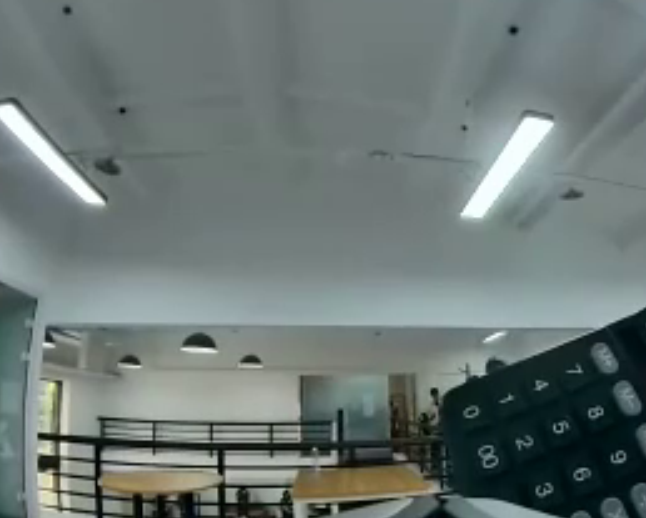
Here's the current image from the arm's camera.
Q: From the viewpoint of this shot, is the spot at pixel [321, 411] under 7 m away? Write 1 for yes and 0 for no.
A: 1
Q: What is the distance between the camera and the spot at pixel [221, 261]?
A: 4.15 m.
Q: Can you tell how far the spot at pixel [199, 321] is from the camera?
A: 3.94 m.
